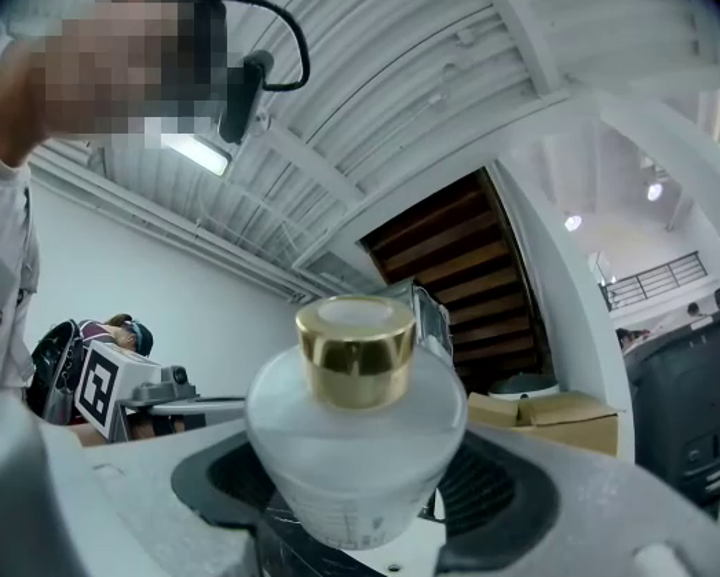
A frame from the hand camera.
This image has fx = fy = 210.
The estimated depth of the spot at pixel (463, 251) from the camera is 1.9 m.
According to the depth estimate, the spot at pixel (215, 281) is 2.2 m from the camera.
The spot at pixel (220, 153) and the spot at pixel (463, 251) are 2.2 m apart.
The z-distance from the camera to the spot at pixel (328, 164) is 1.6 m.
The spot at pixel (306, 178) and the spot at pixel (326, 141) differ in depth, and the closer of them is the spot at pixel (326, 141).
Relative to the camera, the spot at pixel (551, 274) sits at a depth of 1.0 m.
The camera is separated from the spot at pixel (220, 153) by 1.2 m.
